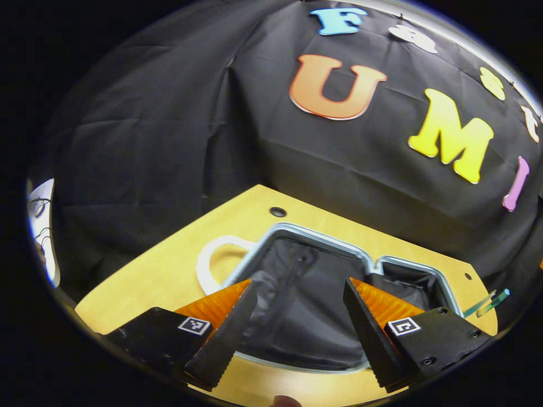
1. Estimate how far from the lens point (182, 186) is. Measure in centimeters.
66.6
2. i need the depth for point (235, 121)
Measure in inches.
24.0
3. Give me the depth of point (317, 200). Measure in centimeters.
61.9
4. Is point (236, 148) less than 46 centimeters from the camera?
no
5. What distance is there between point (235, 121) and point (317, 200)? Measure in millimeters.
455
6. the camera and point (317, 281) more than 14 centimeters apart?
yes
